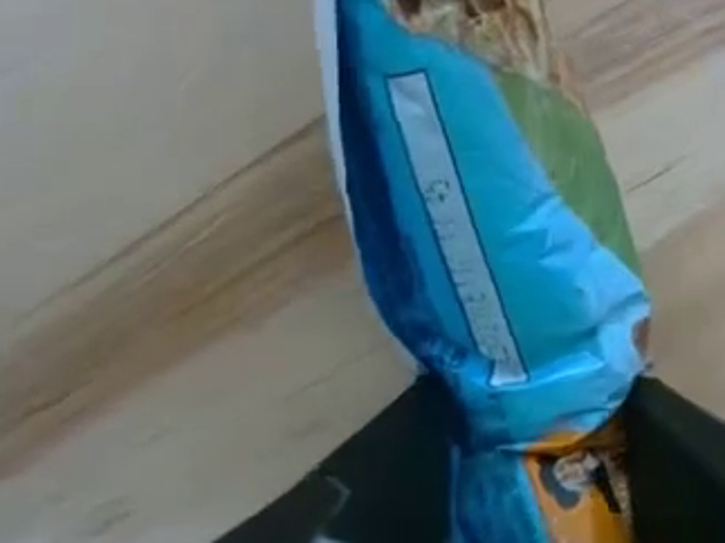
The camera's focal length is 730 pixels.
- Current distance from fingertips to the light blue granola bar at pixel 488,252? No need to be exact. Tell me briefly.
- The gap is 4 centimeters.
